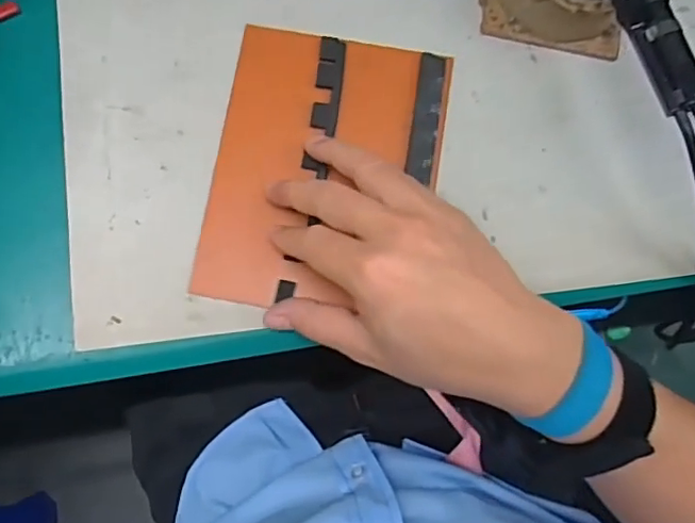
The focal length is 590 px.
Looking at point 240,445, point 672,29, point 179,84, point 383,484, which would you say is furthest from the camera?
point 240,445

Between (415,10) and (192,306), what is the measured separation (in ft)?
0.76

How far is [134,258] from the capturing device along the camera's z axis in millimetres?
339

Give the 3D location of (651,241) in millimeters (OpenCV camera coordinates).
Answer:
(179, -13, 370)

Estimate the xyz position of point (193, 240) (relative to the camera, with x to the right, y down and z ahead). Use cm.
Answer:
(-9.1, -1.3, 34.2)

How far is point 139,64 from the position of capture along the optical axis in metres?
0.36

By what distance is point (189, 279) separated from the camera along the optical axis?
0.34m

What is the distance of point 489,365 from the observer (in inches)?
11.01

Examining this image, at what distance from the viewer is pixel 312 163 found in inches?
13.78

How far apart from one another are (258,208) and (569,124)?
0.641 ft

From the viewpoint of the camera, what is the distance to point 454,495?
432mm

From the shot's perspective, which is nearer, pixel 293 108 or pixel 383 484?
pixel 293 108

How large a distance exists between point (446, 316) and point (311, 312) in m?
0.08

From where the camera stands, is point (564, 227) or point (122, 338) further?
point (564, 227)

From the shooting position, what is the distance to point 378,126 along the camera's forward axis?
0.36 meters

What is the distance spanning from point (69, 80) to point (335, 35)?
0.17 metres

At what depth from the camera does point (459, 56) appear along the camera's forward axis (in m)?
0.37

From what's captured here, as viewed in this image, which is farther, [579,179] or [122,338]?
[579,179]

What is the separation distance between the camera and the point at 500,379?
28.1 cm

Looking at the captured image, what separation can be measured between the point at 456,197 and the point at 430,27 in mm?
111

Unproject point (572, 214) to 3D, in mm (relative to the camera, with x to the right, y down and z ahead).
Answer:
(133, -29, 367)

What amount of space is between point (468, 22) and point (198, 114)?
180 mm

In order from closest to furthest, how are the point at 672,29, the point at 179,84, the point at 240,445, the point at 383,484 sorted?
the point at 672,29 < the point at 179,84 < the point at 383,484 < the point at 240,445
